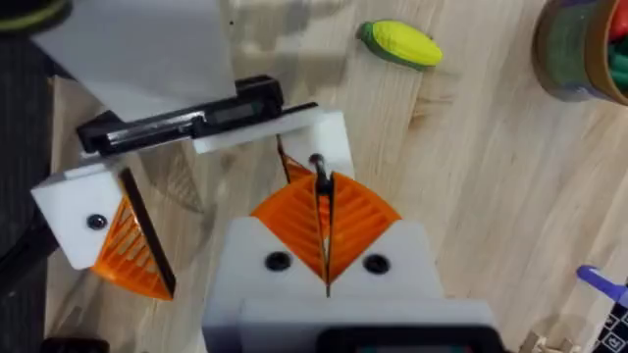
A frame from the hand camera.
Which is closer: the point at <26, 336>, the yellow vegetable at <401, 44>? the yellow vegetable at <401, 44>
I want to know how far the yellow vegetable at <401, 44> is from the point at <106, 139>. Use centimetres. 27.8 cm
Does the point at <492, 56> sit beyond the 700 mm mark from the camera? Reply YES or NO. NO
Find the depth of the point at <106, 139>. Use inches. 6.9 in
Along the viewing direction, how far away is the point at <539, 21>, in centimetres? 40.1 cm
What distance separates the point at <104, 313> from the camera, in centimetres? 41.2 cm
